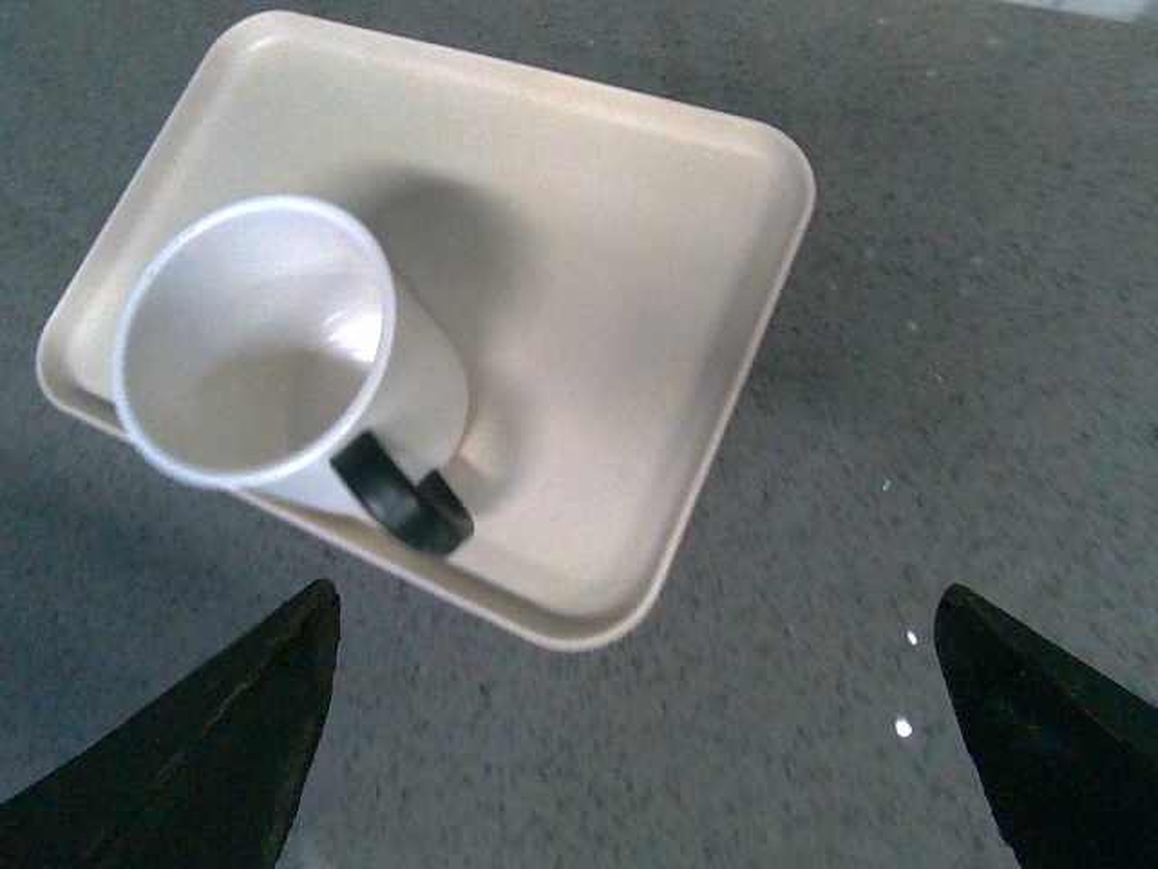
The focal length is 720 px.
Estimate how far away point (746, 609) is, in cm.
24.2
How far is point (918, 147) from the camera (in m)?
0.273
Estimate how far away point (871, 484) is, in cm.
24.5
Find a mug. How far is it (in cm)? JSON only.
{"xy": [283, 372], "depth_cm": 26.1}
